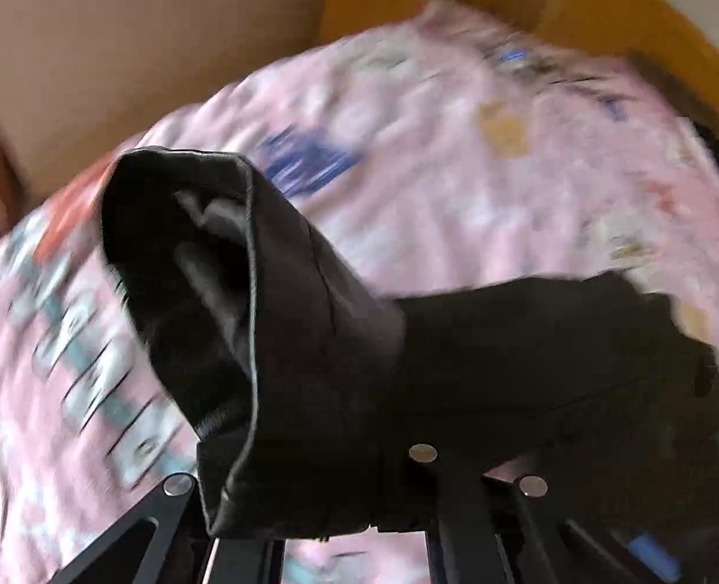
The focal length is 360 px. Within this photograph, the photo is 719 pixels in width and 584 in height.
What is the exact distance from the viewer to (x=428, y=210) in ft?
1.27

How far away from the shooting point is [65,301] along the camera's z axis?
9.60 inches

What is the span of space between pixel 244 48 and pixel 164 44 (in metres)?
0.35

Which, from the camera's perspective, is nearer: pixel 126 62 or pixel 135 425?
pixel 135 425

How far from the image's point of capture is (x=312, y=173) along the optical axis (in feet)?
1.22

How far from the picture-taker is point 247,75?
1171 millimetres

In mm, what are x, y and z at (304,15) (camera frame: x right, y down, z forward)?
(-222, -1141, 1128)

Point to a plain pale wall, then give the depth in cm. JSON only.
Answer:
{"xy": [145, 24], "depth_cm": 68.1}

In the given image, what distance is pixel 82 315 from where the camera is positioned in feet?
0.80

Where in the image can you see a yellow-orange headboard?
[612, 7]

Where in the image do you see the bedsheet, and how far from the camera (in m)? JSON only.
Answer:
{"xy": [466, 188], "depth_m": 0.425}

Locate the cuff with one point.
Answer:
(186, 234)

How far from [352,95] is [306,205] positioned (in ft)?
0.79

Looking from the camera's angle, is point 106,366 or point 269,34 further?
point 269,34

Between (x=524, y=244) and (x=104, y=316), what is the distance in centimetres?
45.8

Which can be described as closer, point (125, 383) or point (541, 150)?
point (125, 383)

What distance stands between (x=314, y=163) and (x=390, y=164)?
9.2 cm

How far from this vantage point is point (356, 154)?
15.85 inches

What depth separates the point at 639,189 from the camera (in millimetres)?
620

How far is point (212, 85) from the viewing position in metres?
1.08

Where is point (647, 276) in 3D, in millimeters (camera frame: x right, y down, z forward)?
(498, -26, 466)
